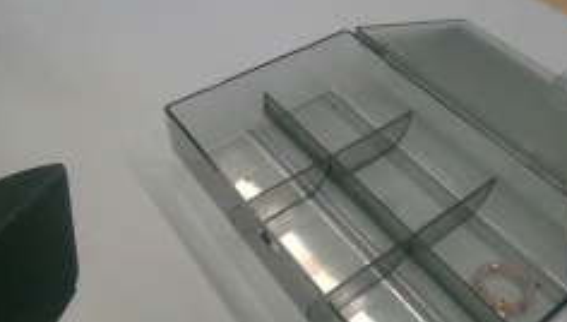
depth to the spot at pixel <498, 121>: 327 millimeters
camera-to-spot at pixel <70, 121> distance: 313 millimeters
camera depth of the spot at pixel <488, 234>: 270 millimeters
